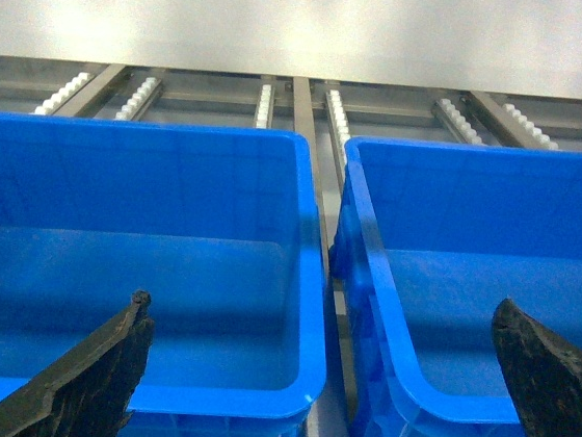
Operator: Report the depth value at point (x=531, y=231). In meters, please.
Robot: The camera is 0.543 meters from point (x=531, y=231).
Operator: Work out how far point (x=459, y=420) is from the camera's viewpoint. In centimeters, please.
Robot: I'd estimate 21.8 centimeters.
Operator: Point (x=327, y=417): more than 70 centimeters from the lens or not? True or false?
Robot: False.
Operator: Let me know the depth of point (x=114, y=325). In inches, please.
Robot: The camera is 3.4 inches from point (x=114, y=325).
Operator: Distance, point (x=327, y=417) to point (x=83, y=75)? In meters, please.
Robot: About 0.961 meters.
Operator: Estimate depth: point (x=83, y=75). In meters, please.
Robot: Depth: 0.985 meters.
